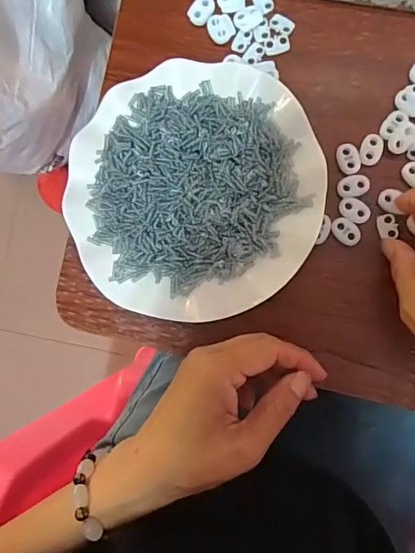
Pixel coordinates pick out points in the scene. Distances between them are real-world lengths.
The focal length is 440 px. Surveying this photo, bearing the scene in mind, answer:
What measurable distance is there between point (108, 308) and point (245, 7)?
0.25 m

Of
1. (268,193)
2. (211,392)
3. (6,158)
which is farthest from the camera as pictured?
(6,158)

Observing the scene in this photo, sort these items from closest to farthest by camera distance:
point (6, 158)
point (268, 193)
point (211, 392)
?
point (211, 392)
point (268, 193)
point (6, 158)

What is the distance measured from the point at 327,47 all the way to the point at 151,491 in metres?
0.34

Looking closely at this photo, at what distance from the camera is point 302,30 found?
340 mm

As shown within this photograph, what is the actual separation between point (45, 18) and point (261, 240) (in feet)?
1.73

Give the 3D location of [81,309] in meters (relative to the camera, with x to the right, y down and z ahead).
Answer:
(-0.101, 0.026, 0.356)

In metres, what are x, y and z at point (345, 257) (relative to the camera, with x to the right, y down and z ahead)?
(0.101, -0.014, 0.325)

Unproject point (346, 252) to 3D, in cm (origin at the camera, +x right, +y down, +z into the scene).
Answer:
(10.1, -1.8, 32.5)

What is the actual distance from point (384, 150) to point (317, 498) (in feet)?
0.98

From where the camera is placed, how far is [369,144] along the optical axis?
32.3cm

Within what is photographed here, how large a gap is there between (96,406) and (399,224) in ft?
1.45

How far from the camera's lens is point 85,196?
1.086 ft

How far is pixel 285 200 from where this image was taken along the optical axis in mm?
318

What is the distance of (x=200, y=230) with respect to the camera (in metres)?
0.33

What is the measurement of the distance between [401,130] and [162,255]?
194 mm

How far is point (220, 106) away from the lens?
1.064ft

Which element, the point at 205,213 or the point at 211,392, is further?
the point at 205,213

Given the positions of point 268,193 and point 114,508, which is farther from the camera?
point 268,193

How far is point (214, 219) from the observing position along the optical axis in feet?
1.06

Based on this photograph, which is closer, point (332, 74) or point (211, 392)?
point (211, 392)

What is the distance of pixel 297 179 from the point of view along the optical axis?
0.31m

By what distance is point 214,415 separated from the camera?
25.7cm
